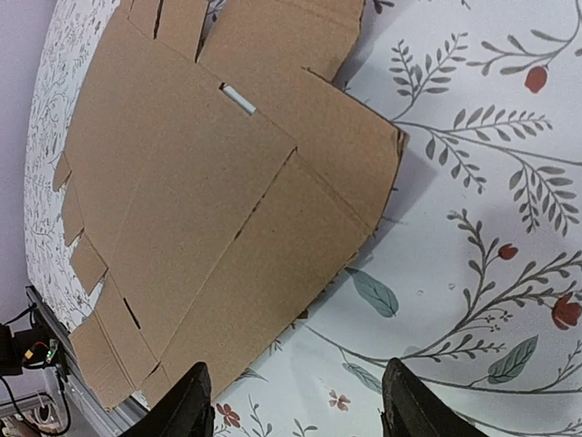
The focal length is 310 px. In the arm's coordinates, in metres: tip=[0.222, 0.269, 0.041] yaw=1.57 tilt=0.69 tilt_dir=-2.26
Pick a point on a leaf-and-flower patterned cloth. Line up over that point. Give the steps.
Leaf-and-flower patterned cloth: at (461, 289)
Going straight down, the gripper lands at: (338, 342)
Gap right in the picture ≈ 0.048 m
Gap up in the picture ≈ 0.026 m
Picture right, in the arm's axes = (cos(yaw), sin(yaw)) = (cos(1.57), sin(1.57)) = (0.001, 1.000)
Picture up, in the arm's axes = (-sin(yaw), cos(yaw)) = (-1.000, 0.001)
Move = gap right × picture right + gap up × picture up = 0.048 × (0.001, 1.000) + 0.026 × (-1.000, 0.001) = (-0.026, 0.048) m
Target = tip + move = (0.222, 0.269) + (-0.026, 0.048) = (0.196, 0.317) m
Length of the move = √((-0.026)² + 0.048²) = 0.055 m
Lined up before moving (within 0.02 m)? 0.055 ≥ 0.02, so no
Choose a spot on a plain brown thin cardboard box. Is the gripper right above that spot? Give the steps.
Plain brown thin cardboard box: at (215, 214)
Going straight down, the gripper lands at: (338, 342)
Gap right in the picture ≈ -0.067 m
Gap up in the picture ≈ 0.054 m
Picture right, in the arm's axes = (cos(yaw), sin(yaw)) = (cos(1.57), sin(1.57)) = (0.001, 1.000)
Picture up, in the arm's axes = (-sin(yaw), cos(yaw)) = (-1.000, 0.001)
Move = gap right × picture right + gap up × picture up = -0.067 × (0.001, 1.000) + 0.054 × (-1.000, 0.001) = (-0.054, -0.067) m
Target = tip + move = (0.222, 0.269) + (-0.054, -0.067) = (0.168, 0.202) m
Length of the move = √((-0.054)² + (-0.067)²) = 0.086 m
Lined up (within 0.02 m)? 0.086 ≥ 0.02, so no
